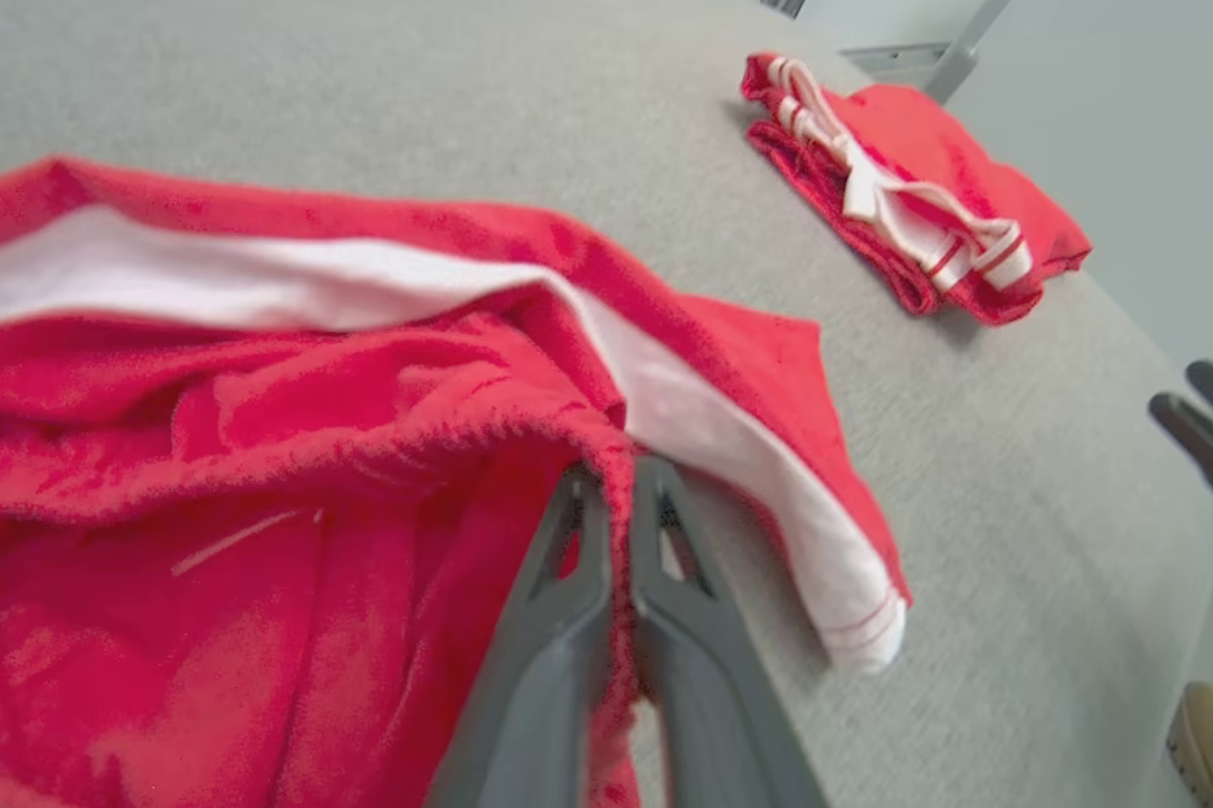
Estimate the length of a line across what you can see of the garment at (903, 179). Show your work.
Physical size ≈ 17.2 cm
Opposite edges: (780, 56), (1032, 308)
Size in pixels = √((1032 - 780)² + (308 - 56)²) = 356 px
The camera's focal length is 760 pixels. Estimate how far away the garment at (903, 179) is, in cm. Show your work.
Distance = focal length × physical size / size in pixels = 760 × 17.2 / 356 = 36.7 cm
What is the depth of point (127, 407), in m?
0.16
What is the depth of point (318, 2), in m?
0.32
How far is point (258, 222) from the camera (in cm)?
15.9
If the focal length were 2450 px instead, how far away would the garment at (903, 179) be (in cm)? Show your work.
Distance = focal length × physical size / size in pixels = 2450 × 17.2 / 356 = 118.4 cm
